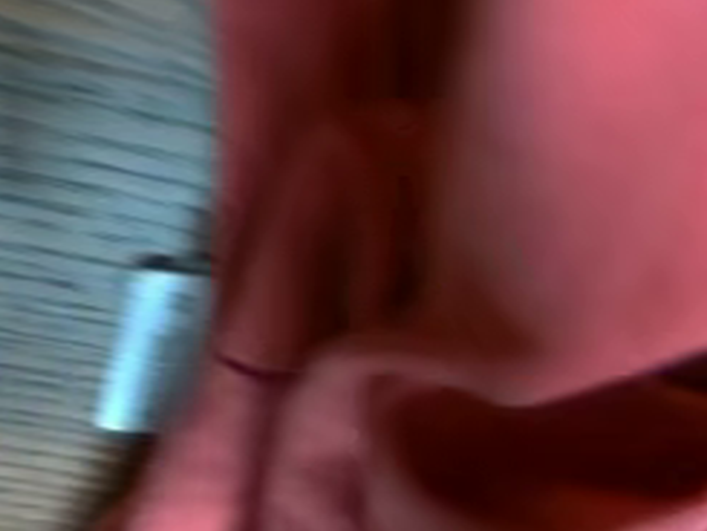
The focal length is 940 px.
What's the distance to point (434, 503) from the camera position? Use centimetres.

around 9.3 cm

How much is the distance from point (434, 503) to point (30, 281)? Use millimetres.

around 59 mm

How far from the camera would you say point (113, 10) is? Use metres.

around 0.097 m

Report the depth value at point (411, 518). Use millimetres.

around 94 mm

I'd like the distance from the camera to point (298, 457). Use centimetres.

around 10.4 cm

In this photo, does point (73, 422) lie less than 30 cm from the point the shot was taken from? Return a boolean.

true

